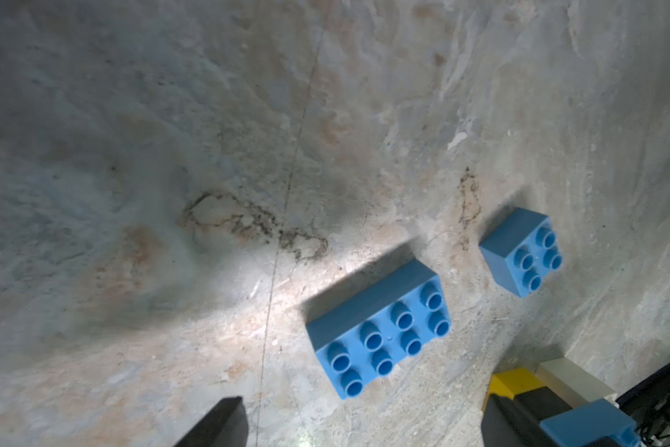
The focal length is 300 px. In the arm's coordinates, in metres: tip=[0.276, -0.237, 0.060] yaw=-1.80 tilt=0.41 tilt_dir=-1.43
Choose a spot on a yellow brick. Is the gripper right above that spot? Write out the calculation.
Yellow brick: at (512, 381)
Spot straight below the gripper: (333, 345)
Offset right in the image ~ 0.128 m
Offset up in the image ~ -0.071 m
Image right, in the arm's axes = (cos(yaw), sin(yaw)) = (cos(-1.80), sin(-1.80)) = (-0.227, -0.974)
Image up, in the arm's axes = (-sin(yaw), cos(yaw)) = (0.974, -0.227)
Move = offset right * image right + offset up * image up = 0.128 * (-0.227, -0.974) + (-0.071) * (0.974, -0.227) = (-0.098, -0.109) m
New position = tip + move = (0.276, -0.237) + (-0.098, -0.109) = (0.178, -0.346) m
Distance to move = sqrt((-0.098)**2 + (-0.109)**2) = 0.147 m
Lined up (within 0.02 m)? 0.147 >= 0.02, so no
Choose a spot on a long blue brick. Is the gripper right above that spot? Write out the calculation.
Long blue brick: at (379, 329)
Spot straight below the gripper: (333, 345)
Offset right in the image ~ 0.021 m
Offset up in the image ~ 0.003 m
Image right, in the arm's axes = (cos(yaw), sin(yaw)) = (cos(-1.80), sin(-1.80)) = (-0.227, -0.974)
Image up, in the arm's axes = (-sin(yaw), cos(yaw)) = (0.974, -0.227)
Move = offset right * image right + offset up * image up = 0.021 * (-0.227, -0.974) + 0.003 * (0.974, -0.227) = (-0.002, -0.021) m
New position = tip + move = (0.276, -0.237) + (-0.002, -0.021) = (0.274, -0.258) m
Distance to move = sqrt((-0.002)**2 + (-0.021)**2) = 0.021 m
Lined up (within 0.02 m)? 0.021 >= 0.02, so no
